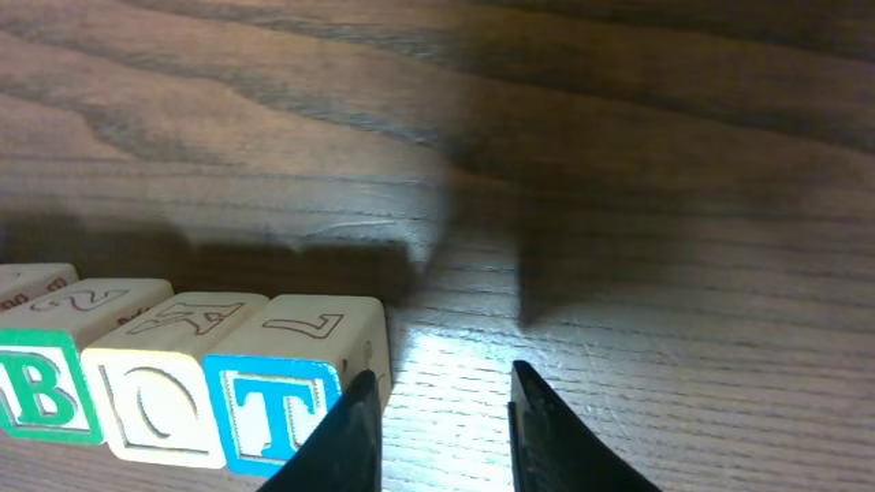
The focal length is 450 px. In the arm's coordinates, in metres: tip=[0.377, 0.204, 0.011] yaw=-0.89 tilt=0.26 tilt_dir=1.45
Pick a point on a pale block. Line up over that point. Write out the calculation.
Pale block: pixel (29, 279)
Going straight down, the gripper lands at: (446, 361)
Gap right in the picture ≈ -0.109 m
Gap up in the picture ≈ 0.020 m
Picture right, in the arm's axes = (cos(yaw), sin(yaw)) = (cos(-0.89), sin(-0.89)) = (0.629, -0.777)
Picture up, in the arm's axes = (-sin(yaw), cos(yaw)) = (0.777, 0.629)
Move = gap right × picture right + gap up × picture up = -0.109 × (0.629, -0.777) + 0.020 × (0.777, 0.629) = (-0.053, 0.097) m
Goal = tip + move = (0.377, 0.204) + (-0.053, 0.097) = (0.324, 0.301) m
Distance to move = √((-0.053)² + 0.097²) = 0.111 m
Lined up before the move (within 0.02 m)? 0.111 ≥ 0.02, so no
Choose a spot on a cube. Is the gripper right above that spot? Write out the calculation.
Cube: pixel (287, 361)
Going straight down, the gripper lands at: (446, 361)
Gap right in the picture ≈ -0.026 m
Gap up in the picture ≈ 0.014 m
Picture right, in the arm's axes = (cos(yaw), sin(yaw)) = (cos(-0.89), sin(-0.89)) = (0.629, -0.777)
Picture up, in the arm's axes = (-sin(yaw), cos(yaw)) = (0.777, 0.629)
Move = gap right × picture right + gap up × picture up = -0.026 × (0.629, -0.777) + 0.014 × (0.777, 0.629) = (-0.005, 0.029) m
Goal = tip + move = (0.377, 0.204) + (-0.005, 0.029) = (0.372, 0.233) m
Distance to move = √((-0.005)² + 0.029²) = 0.029 m
Lined up (within 0.02 m)? 0.029 ≥ 0.02, so no
